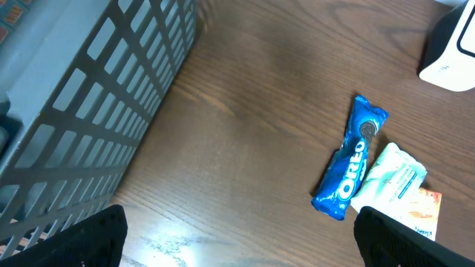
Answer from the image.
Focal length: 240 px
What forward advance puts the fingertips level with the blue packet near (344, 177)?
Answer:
8.3 inches
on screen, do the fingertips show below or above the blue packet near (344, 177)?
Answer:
below
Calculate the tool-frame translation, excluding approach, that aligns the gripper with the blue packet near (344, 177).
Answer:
5.9 inches right, 5.3 inches down
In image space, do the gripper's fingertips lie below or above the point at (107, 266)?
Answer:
above
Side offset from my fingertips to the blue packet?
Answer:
5.9 inches right
